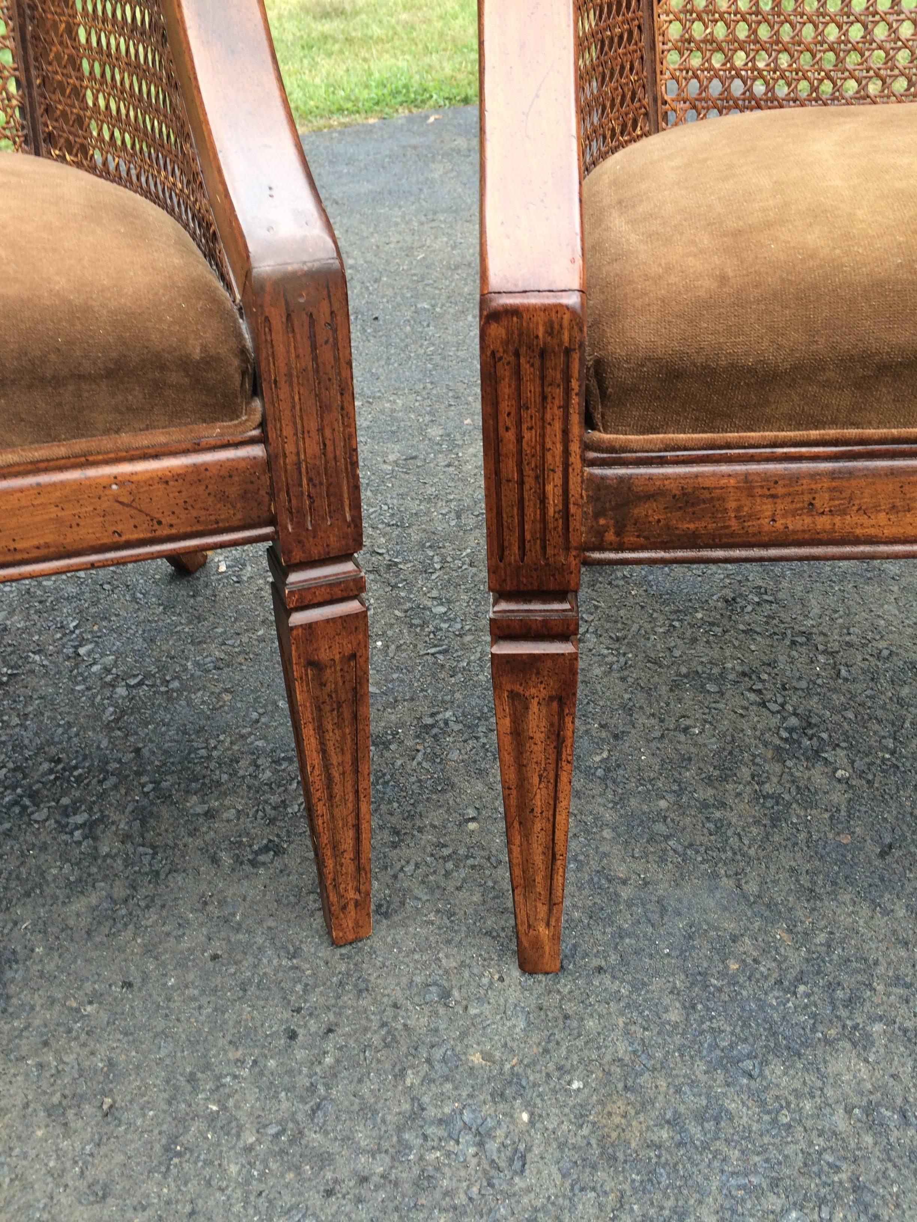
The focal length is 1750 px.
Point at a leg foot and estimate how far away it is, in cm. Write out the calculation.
Pixel: (332, 728)
Edges: (317, 564), (350, 941)
Apparent size = sqrt((350 - 317)^2 + (941 - 564)^2) = 378 px
Actual size: about 25.9 cm
Depth = focal length * actual size / apparent size = 1750 * 25.9 / 378 = 119.9 cm
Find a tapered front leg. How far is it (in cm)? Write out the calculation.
Pixel: (535, 586)
Edges: (529, 297), (539, 967)
Apparent size = sqrt((539 - 529)^2 + (967 - 297)^2) = 670 px
Actual size: about 41.8 cm
Depth = focal length * actual size / apparent size = 1750 * 41.8 / 670 = 109.2 cm
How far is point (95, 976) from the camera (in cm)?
131.0
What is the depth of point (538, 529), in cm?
107.8
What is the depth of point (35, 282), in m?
1.04
